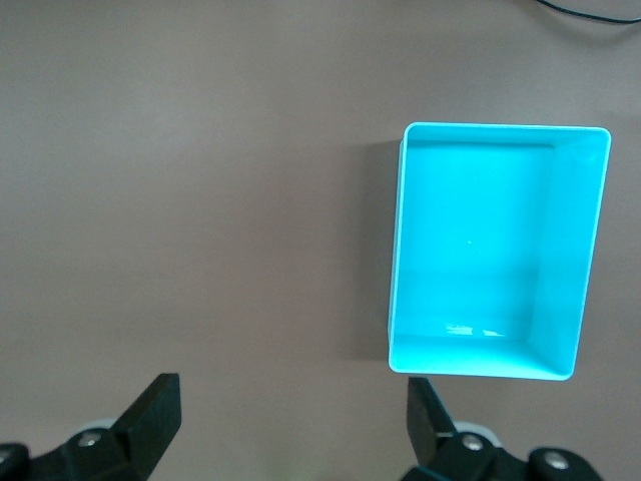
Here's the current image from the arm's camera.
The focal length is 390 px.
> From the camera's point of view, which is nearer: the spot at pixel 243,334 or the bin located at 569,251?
The bin located at 569,251
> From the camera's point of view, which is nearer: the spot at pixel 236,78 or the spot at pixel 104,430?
The spot at pixel 104,430
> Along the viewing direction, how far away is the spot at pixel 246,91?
553 millimetres
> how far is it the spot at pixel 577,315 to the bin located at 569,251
85 millimetres
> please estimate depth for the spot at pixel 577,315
498 millimetres
